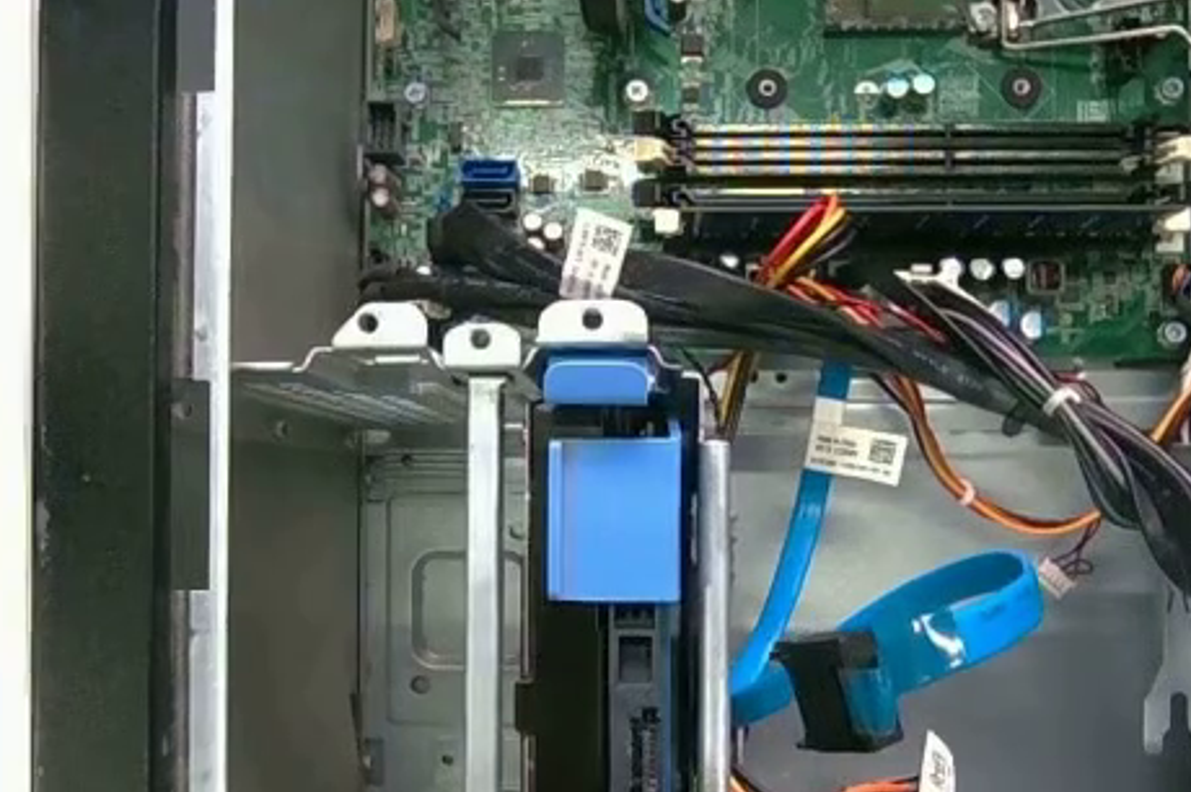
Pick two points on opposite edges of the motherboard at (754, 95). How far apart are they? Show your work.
Real size ≈ 24.4 cm
Edges: (372, 85), (1190, 107)
Apparent size = √((1190 − 372)² + (107 − 85)²) = 818 px
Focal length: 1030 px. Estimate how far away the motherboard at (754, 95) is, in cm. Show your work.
Distance from the camera = focal length × real size / apparent size = 1030 × 24.4 / 818 = 30.7 cm
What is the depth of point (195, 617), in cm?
15.6
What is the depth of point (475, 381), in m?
0.169
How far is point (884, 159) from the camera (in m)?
0.296
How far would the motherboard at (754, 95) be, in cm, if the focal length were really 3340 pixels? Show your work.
Distance from the camera = focal length × real size / apparent size = 3340 × 24.4 / 818 = 99.6 cm
